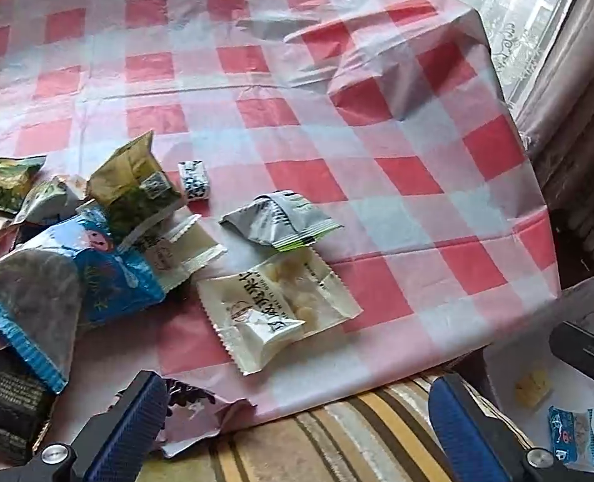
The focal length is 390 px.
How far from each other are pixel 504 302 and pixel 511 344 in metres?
0.203

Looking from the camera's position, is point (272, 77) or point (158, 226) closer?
point (158, 226)

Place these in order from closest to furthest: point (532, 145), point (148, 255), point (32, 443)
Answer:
point (32, 443) < point (148, 255) < point (532, 145)

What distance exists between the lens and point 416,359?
0.229 metres

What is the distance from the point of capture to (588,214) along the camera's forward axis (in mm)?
1359

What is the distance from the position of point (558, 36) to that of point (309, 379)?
1.293 meters

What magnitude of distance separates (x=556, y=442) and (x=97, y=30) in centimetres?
76.3

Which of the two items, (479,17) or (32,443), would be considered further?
(479,17)

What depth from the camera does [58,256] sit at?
16.9 cm

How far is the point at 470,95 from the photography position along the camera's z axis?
0.374 meters

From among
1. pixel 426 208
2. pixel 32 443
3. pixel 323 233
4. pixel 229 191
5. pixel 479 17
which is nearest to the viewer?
pixel 32 443

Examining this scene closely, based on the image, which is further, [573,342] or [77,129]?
[77,129]

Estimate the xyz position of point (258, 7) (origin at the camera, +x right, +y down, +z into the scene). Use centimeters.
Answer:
(-5.3, -33.1, 47.1)

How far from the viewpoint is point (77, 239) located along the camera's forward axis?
7.02 inches

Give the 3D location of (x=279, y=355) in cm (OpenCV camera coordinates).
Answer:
(-1.0, 6.5, 21.2)

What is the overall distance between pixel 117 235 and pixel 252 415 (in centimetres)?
12.2

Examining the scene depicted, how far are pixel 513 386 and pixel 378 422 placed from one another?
314 millimetres

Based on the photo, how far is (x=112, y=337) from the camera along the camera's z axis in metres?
0.196

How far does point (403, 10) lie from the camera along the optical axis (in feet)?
1.338

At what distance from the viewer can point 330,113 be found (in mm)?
411

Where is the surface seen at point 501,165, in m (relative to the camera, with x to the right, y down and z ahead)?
(0.215, -0.083, 0.361)

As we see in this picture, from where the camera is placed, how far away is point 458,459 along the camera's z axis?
0.265 feet

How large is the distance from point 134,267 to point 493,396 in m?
0.269
